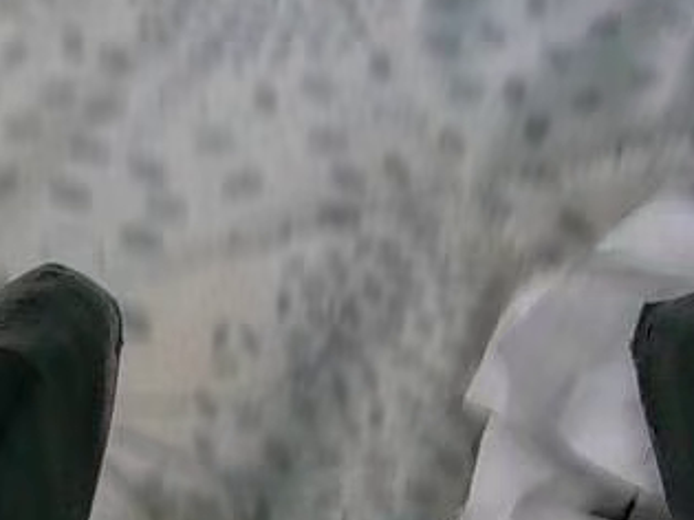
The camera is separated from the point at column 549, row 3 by 8.3 inches.
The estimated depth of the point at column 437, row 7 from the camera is 8.2 inches.
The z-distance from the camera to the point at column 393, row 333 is 5.9 inches.
